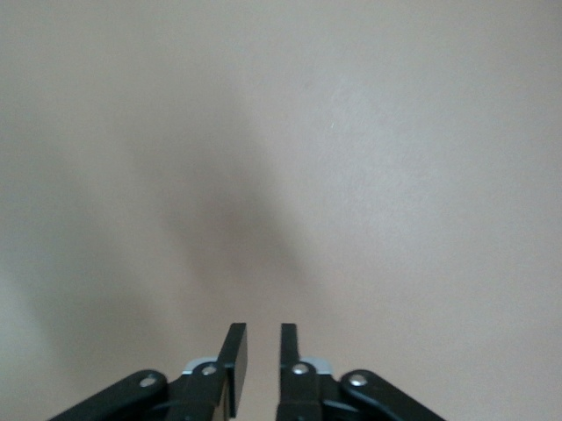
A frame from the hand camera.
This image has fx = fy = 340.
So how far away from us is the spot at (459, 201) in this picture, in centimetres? About 32.2 centimetres
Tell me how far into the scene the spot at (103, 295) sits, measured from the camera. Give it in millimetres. About 360 millimetres
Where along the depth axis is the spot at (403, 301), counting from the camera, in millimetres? About 339 millimetres
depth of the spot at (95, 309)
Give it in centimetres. About 36.3 centimetres
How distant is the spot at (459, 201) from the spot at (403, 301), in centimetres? About 11.2 centimetres
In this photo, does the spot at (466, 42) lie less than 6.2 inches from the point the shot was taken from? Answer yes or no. No
